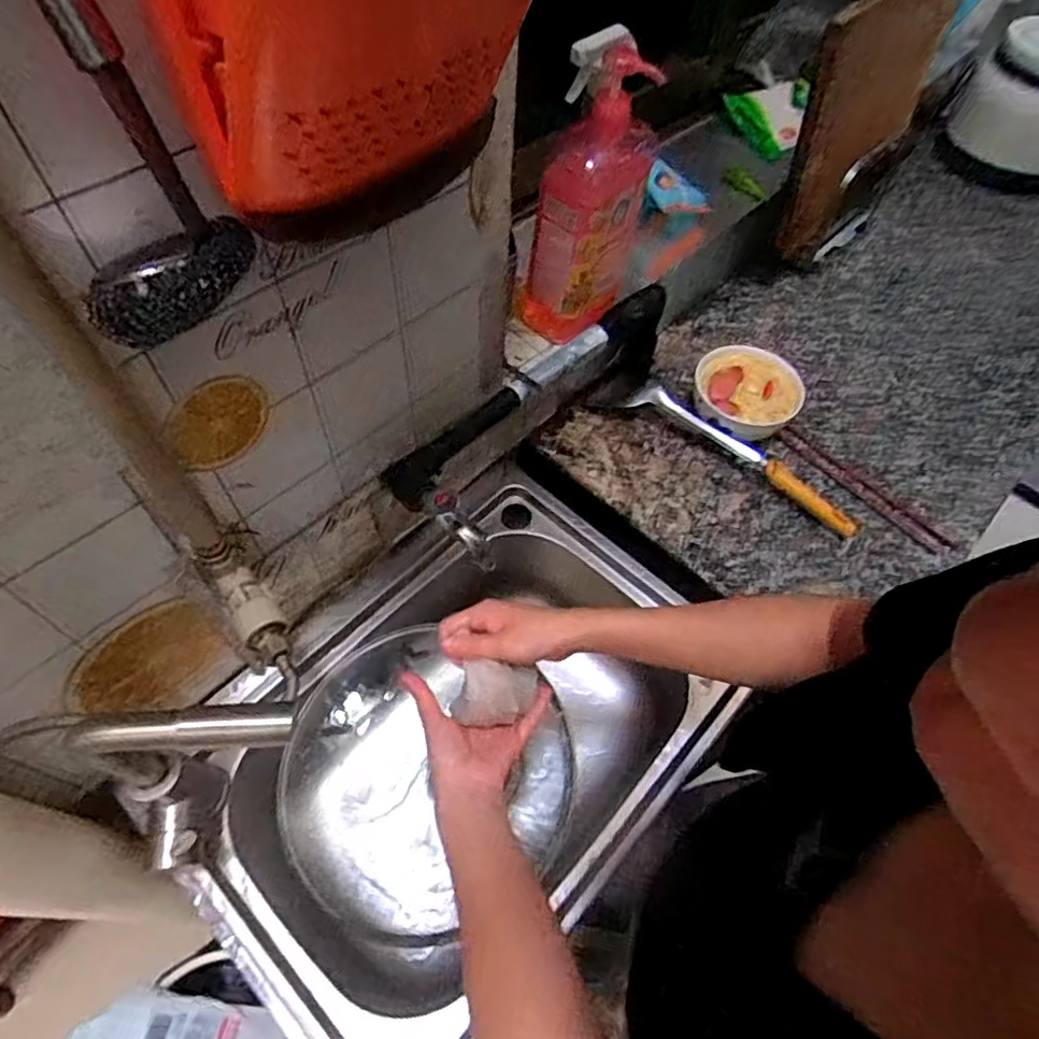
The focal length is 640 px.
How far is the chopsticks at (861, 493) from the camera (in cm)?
81.8
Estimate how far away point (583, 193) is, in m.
0.628
